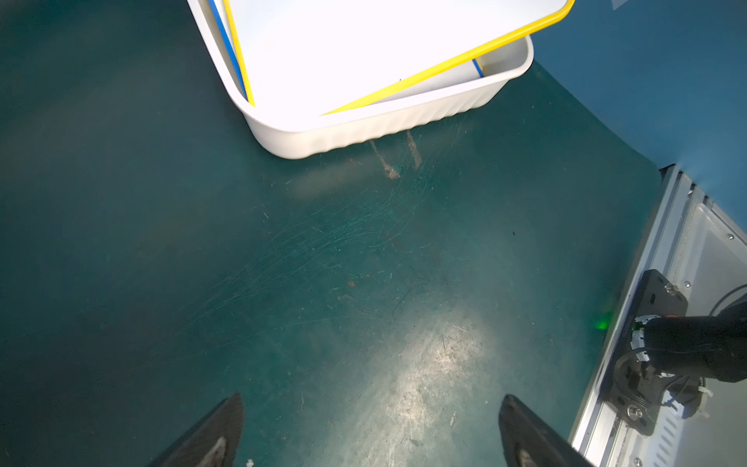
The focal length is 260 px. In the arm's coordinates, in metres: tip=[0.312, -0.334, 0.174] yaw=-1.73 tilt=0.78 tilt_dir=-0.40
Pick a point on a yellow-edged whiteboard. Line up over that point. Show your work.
Yellow-edged whiteboard: at (364, 49)
Spot straight below the gripper: (330, 356)
Error right in the image ≈ 0.021 m
Error up in the image ≈ 0.298 m
Image right, in the arm's axes = (cos(yaw), sin(yaw)) = (cos(-1.73), sin(-1.73)) = (-0.159, -0.987)
Image up, in the arm's axes = (-sin(yaw), cos(yaw)) = (0.987, -0.159)
Move = error right × image right + error up × image up = 0.021 × (-0.159, -0.987) + 0.298 × (0.987, -0.159) = (0.291, -0.068) m
Target = tip + move = (0.312, -0.334) + (0.291, -0.068) = (0.603, -0.402) m
Distance to move = √(0.291² + (-0.068)²) = 0.299 m
Lined up already (within 0.02 m)? 0.299 ≥ 0.02, so no
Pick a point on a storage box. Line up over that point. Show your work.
Storage box: at (364, 133)
Spot straight below the gripper: (330, 356)
Error right in the image ≈ 0.024 m
Error up in the image ≈ 0.209 m
Image right, in the arm's axes = (cos(yaw), sin(yaw)) = (cos(-1.73), sin(-1.73)) = (-0.159, -0.987)
Image up, in the arm's axes = (-sin(yaw), cos(yaw)) = (0.987, -0.159)
Move = error right × image right + error up × image up = 0.024 × (-0.159, -0.987) + 0.209 × (0.987, -0.159) = (0.202, -0.057) m
Target = tip + move = (0.312, -0.334) + (0.202, -0.057) = (0.514, -0.391) m
Distance to move = √(0.202² + (-0.057)²) = 0.210 m
Lined up already (within 0.02 m)? 0.210 ≥ 0.02, so no
